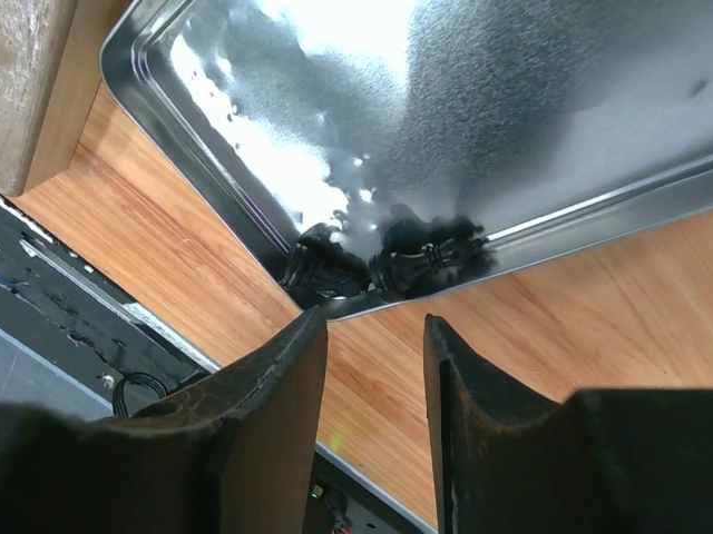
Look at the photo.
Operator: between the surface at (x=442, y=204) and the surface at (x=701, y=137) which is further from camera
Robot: surface at (x=442, y=204)
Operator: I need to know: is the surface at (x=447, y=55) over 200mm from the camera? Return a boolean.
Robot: false
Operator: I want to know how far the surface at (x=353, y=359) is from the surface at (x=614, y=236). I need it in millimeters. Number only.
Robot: 128
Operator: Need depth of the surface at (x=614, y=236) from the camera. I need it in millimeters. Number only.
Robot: 130
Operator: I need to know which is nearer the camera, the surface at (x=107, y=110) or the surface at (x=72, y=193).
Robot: surface at (x=107, y=110)
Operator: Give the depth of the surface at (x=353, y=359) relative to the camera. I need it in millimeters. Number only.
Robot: 221
